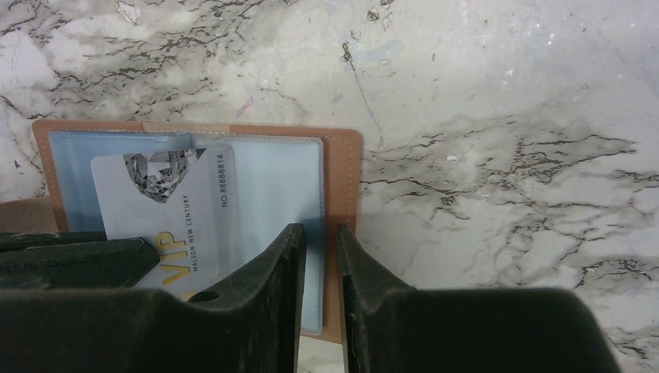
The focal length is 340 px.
Nearer to camera: the surface at (179, 72), or the surface at (521, 21)?
[A] the surface at (521, 21)
[B] the surface at (179, 72)
A
Work out how far the surface at (630, 288) is from the camera's viewpoint.
[A] 0.135 m
[B] 0.065 m
[C] 0.578 m
[D] 0.279 m
A
Give me the range from the camera to the card holder at pixel (342, 194).
[A] 0.094 m
[B] 0.147 m
B
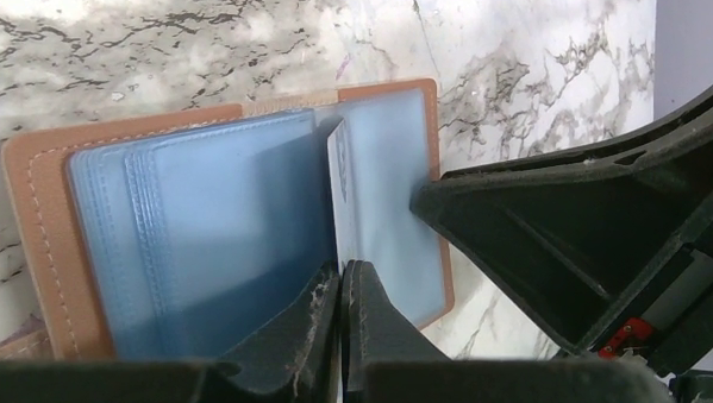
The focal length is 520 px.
Nearer to camera: the surface at (519, 17), or the surface at (241, 326)?
[A] the surface at (241, 326)
[B] the surface at (519, 17)
A
Work out how far the card at pixel (344, 196) is from the camera's viewpoint.
[A] 0.173 m
[B] 0.322 m
[C] 0.092 m
[D] 0.602 m
A
Give me the range from the camera to the surface at (4, 375).
[A] 0.006 m
[B] 0.034 m
[C] 0.011 m
[D] 0.019 m
B
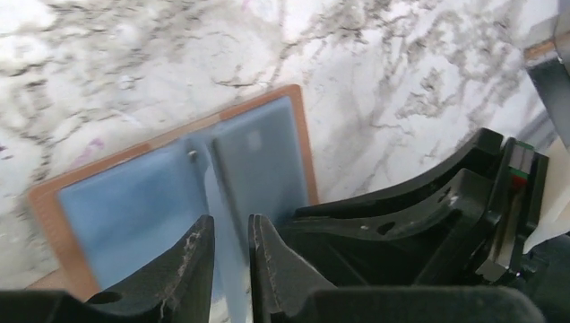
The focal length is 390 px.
Nearer to camera: the raised blue inner leaf at pixel (228, 187), or the surface at (376, 163)?
[A] the surface at (376, 163)
[B] the raised blue inner leaf at pixel (228, 187)
B
Work out how far the surface at (281, 210) is from the camera's viewpoint.
[A] 0.245 m
[B] 1.447 m
[C] 0.800 m
[D] 0.443 m
A
Give me the range from the camera to the surface at (211, 196).
[A] 0.132 m
[B] 0.214 m
B
